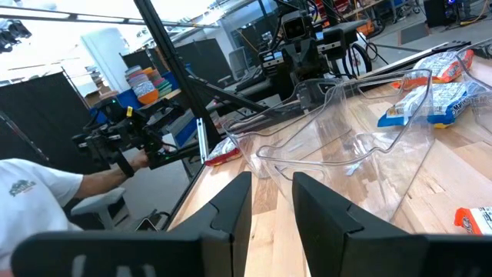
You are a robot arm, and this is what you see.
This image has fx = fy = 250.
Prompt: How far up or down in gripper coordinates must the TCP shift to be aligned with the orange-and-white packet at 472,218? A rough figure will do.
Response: 4in down.

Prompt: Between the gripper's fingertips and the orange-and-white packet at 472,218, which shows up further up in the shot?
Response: The gripper's fingertips.

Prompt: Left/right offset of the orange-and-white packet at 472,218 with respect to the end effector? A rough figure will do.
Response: 8in right.

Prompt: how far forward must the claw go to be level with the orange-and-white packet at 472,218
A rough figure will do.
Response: About 3in.

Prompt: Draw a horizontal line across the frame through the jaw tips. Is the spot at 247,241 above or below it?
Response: Below.

